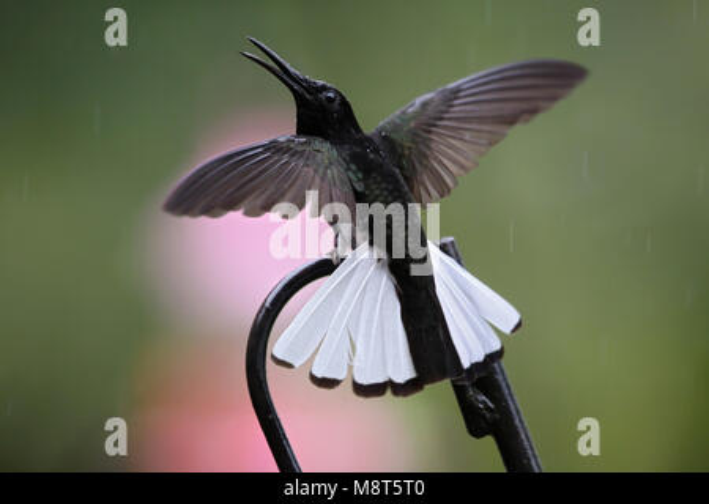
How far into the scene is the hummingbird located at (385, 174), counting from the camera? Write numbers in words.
Forty-one centimetres.
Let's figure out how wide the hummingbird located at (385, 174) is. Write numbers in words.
Eleven centimetres.
